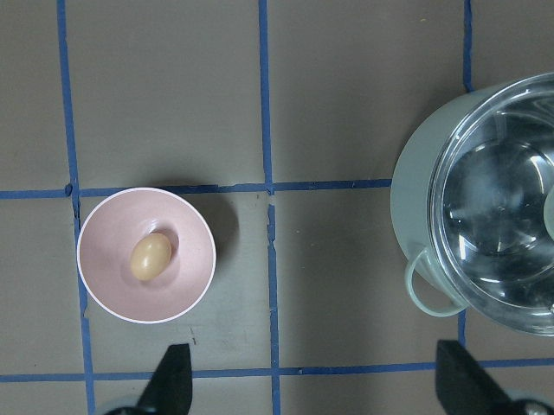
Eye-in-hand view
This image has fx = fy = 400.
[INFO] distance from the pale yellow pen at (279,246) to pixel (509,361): not visible
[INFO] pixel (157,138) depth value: 48.4 centimeters
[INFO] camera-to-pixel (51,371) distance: 51.1 centimeters
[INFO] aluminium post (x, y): no aluminium post in view
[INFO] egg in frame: yes
